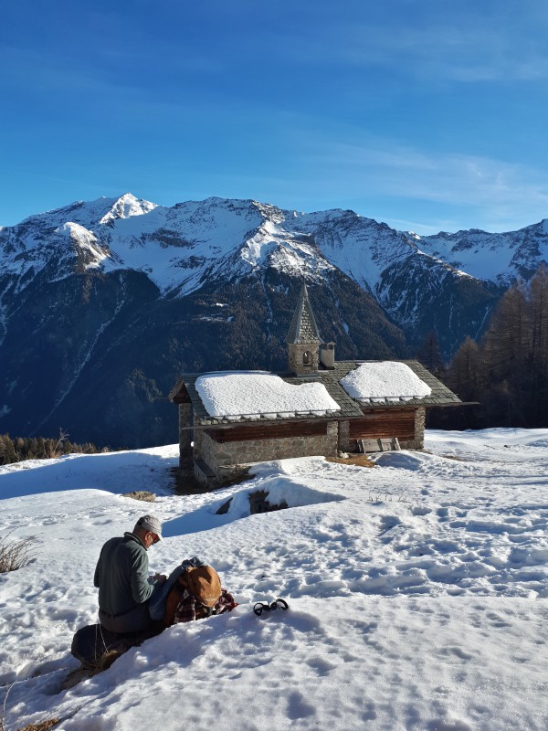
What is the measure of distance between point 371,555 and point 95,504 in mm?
9894

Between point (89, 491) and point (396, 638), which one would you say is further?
point (89, 491)

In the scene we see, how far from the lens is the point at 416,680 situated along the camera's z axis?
12.9ft

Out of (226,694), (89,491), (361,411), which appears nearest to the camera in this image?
(226,694)

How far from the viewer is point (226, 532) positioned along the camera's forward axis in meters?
10.4

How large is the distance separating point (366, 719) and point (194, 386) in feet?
57.1

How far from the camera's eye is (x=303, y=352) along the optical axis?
73.4 feet

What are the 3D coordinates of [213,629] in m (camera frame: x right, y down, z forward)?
(-0.66, 2.87, 5.35)

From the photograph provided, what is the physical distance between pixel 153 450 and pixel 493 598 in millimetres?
22445

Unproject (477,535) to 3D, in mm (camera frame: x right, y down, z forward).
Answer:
(3520, 2950, 8500)

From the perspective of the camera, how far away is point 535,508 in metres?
9.94

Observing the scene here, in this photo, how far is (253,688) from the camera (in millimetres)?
4113

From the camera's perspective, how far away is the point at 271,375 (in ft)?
71.5

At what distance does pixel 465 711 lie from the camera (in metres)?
3.48

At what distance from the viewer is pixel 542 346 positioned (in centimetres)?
4769

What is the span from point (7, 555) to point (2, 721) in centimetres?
538

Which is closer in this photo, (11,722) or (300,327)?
(11,722)

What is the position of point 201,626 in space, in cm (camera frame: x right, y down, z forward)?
(-80, 287, 540)

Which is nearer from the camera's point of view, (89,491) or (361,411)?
(89,491)

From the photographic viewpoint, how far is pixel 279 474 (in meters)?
16.7

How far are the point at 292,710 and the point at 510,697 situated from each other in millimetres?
1604

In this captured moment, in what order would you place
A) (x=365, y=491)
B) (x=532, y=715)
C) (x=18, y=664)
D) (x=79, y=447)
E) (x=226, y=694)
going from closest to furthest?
1. (x=532, y=715)
2. (x=226, y=694)
3. (x=18, y=664)
4. (x=365, y=491)
5. (x=79, y=447)

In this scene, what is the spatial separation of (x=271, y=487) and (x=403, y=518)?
488 centimetres
